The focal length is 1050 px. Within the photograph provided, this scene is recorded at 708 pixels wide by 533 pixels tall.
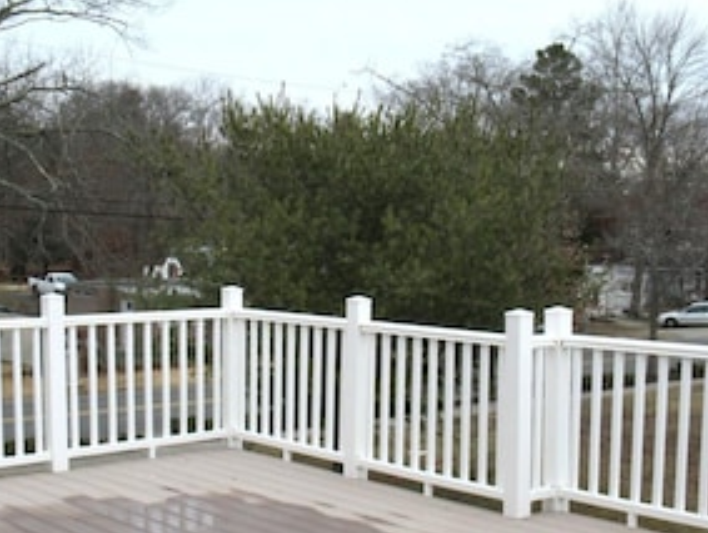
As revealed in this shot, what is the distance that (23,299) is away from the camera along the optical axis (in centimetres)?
3239

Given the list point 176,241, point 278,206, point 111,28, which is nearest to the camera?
point 278,206

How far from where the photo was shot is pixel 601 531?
435cm

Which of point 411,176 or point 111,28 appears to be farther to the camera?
point 111,28

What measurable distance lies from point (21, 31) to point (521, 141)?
17.6m

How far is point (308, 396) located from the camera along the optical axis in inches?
227

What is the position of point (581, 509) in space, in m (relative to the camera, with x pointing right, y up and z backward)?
(1.07, -1.14, -4.90)

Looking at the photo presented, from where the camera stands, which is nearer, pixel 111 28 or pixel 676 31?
pixel 111 28

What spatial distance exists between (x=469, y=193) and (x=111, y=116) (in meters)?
17.2

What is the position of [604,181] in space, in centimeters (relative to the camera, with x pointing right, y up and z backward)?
(750, 254, -3170)

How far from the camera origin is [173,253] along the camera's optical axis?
1267cm

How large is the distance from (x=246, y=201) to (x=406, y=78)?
15627mm

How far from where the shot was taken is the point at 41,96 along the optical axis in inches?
1040

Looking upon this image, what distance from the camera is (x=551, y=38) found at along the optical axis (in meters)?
33.6

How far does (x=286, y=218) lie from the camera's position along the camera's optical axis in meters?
10.5

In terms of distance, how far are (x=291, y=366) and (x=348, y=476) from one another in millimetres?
701

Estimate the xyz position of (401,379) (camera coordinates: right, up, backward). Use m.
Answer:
(0.23, -0.54, -5.04)

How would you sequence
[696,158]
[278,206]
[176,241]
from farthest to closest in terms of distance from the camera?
[696,158], [176,241], [278,206]

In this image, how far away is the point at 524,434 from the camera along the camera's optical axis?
456cm

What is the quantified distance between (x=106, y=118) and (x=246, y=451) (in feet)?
70.9

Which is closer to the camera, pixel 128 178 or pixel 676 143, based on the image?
pixel 128 178

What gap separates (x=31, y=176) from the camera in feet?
89.9

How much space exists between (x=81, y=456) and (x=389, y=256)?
17.9 feet
